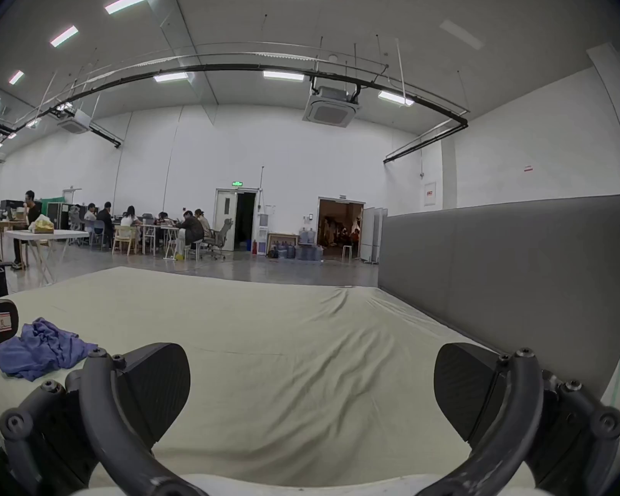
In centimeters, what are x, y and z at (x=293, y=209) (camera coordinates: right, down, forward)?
(-53.8, -128.2, 717.5)

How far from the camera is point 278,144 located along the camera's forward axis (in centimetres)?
689.8

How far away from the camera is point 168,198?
251.89 inches

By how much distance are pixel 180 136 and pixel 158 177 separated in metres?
1.694

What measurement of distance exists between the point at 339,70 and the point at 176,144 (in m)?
5.932

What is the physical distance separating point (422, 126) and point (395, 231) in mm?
8157

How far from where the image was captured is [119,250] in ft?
13.826

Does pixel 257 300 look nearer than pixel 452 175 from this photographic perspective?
Yes

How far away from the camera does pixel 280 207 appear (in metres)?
7.103

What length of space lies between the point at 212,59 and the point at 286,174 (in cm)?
436.0

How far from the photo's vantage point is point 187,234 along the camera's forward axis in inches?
168.07

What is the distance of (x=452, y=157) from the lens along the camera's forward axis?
261.53 inches

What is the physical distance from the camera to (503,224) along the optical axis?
0.527 metres

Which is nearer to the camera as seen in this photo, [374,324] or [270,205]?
[374,324]

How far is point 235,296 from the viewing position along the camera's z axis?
3.540 feet

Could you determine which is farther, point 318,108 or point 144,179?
point 144,179

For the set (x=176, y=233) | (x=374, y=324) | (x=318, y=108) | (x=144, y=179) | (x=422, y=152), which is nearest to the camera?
(x=374, y=324)

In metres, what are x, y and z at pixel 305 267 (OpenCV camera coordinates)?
(-0.114, 0.492, 5.409)

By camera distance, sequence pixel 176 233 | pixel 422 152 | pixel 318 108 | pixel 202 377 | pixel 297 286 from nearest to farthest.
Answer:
pixel 202 377 → pixel 297 286 → pixel 318 108 → pixel 176 233 → pixel 422 152

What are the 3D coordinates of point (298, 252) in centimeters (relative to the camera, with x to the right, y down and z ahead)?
(-35.9, 14.6, 656.9)

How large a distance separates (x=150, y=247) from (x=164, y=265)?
156.4 cm

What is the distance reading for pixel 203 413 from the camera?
310mm

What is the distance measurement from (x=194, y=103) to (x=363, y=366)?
9045mm
